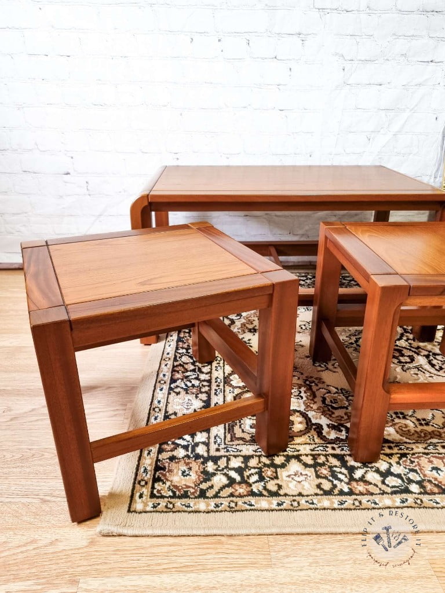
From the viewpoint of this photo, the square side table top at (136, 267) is 43.5 inches away.
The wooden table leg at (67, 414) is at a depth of 38.2 inches.
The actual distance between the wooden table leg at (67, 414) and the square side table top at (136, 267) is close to 11.5 inches.
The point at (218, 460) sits 46.4 inches from the camera.
